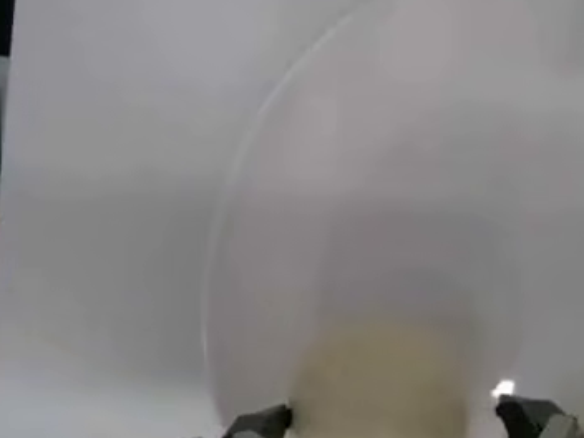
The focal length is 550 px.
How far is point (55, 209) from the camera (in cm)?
25.1
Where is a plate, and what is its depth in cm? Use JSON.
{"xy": [530, 171], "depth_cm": 24.8}
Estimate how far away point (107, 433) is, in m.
0.250
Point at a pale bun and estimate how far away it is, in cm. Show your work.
Position in the image: (389, 379)
Opposite edges: (291, 391), (468, 391)
Size in pixels = 468 − 291 = 177 px
True size ≈ 7.9 cm
Depth = focal length × true size ÷ size in pixels = 550 × 7.9 ÷ 177 = 24.5 cm
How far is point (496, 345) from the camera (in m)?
0.249
